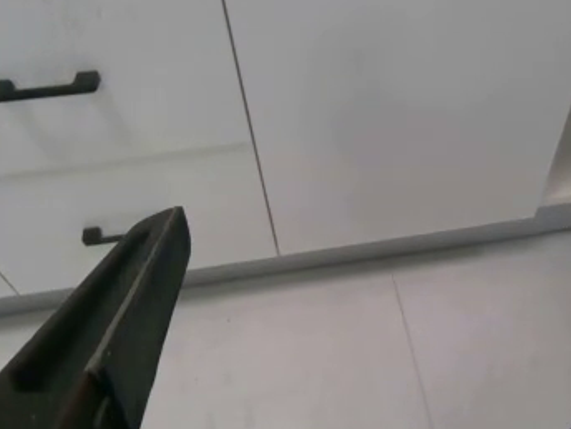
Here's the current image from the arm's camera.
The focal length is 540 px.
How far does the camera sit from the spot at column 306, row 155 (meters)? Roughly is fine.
It's roughly 0.64m from the lens.

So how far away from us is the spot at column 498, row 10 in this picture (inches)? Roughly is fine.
The camera is 21in from the spot at column 498, row 10.

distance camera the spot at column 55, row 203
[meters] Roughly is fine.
Somewhere near 0.66m.

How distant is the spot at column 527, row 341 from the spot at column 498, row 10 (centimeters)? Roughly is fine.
The distance is about 46cm.

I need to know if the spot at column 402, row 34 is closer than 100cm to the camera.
Yes

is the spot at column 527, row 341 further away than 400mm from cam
Yes

